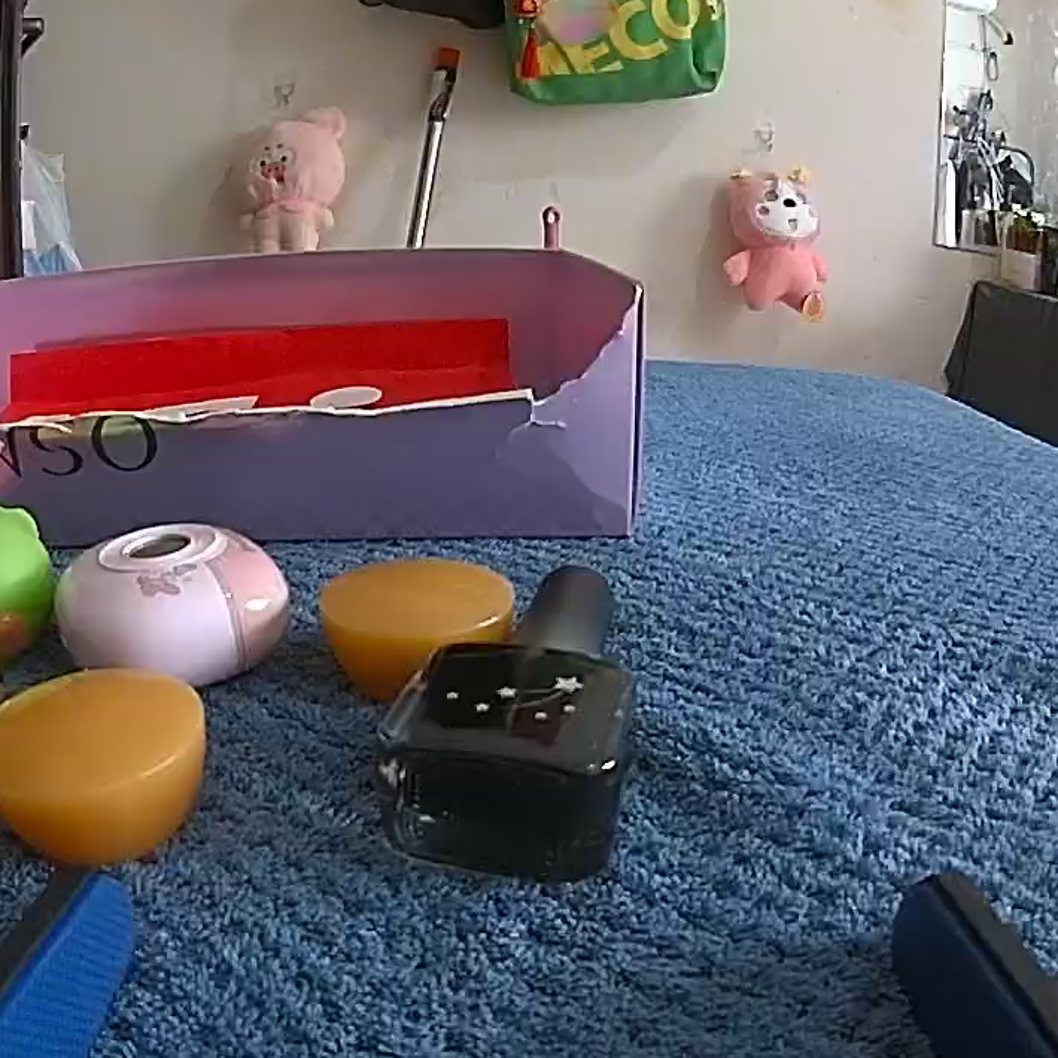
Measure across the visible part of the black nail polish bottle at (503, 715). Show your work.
Actual size ≈ 3.4 cm
Opposite edges: (396, 701), (629, 732)
Size in pixels = sqrt((629 - 396)^2 + (732 - 701)^2) = 235 px
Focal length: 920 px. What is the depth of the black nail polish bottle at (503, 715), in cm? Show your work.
Depth = focal length * actual size / size in pixels = 920 * 3.4 / 235 = 13.3 cm
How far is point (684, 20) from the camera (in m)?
1.087
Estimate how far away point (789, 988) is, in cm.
10.4
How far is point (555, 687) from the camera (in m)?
0.135
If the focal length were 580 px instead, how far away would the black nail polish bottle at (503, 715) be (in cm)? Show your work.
Depth = focal length * actual size / size in pixels = 580 * 3.4 / 235 = 8.4 cm
